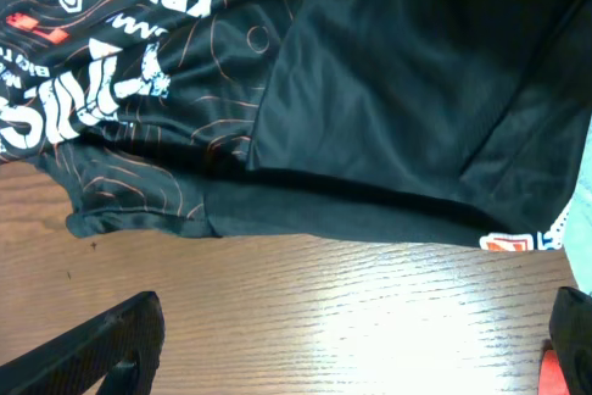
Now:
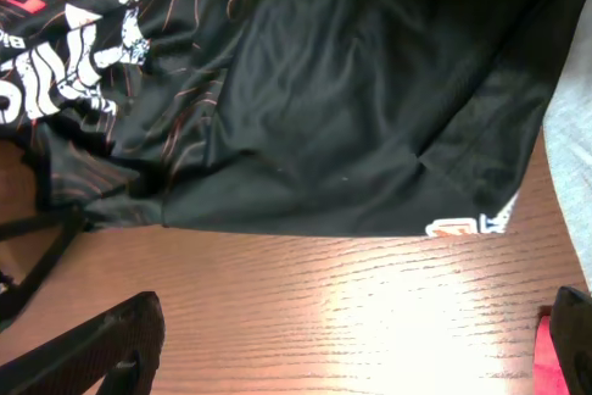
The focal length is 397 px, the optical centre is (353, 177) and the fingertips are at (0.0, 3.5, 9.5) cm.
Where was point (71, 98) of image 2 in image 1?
[90, 124]
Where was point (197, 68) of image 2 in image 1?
[221, 98]
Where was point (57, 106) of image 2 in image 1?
[77, 131]
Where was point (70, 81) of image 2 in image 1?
[89, 108]
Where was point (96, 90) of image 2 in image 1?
[114, 117]
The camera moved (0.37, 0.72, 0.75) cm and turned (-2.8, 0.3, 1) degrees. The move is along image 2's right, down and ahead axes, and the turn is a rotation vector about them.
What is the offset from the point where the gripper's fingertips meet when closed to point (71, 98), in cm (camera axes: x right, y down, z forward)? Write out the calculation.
Match in image 1: (90, 124)
Lens distortion: small
Corrected for the turn = (90, 124) rotated by (2.8, -0.3, -1) degrees = (84, 109)
Disparity in x = 84 - 71 = 13 px
Pixels from centre = 84 - 353 = -269 px
Depth = (focal length * move right - pixels from centre * move ahead) / disparity = (397 * 0.37 - (-269) * 0.75) / 13 = (146.89 - (-201.75)) / 13 = 348.64 / 13 = 26.8 cm
Right of the camera ~ -19.3 cm
Down from the camera ~ -5.4 cm
From the fingertips = (right, down, depth) - fingertips = (-19.3, -5.4, 26.8) - (0.0, 3.5, 9.5) = (-19.3, -8.9, 17.3) cm
Between the fingers? no
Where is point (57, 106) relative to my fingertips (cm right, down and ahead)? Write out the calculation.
Match in image 1: (77, 131)
Lens distortion: small
Corrected for the turn = (77, 131) rotated by (2.8, -0.3, -1) degrees = (71, 116)
Disparity in x = 71 - 57 = 14 px
Pixels from centre = 71 - 353 = -282 px
Depth = (focal length * move right - pixels from centre * move ahead) / disparity = (397 * 0.37 - (-282) * 0.75) / 14 = (146.89 - (-211.5)) / 14 = 358.39 / 14 = 25.6 cm
Right of the camera ~ -19.3 cm
Down from the camera ~ -4.6 cm
From the fingertips = (right, down, depth) - fingertips = (-19.3, -4.6, 25.6) - (0.0, 3.5, 9.5) = (-19.3, -8.1, 16.1) cm
Between the fingers? no
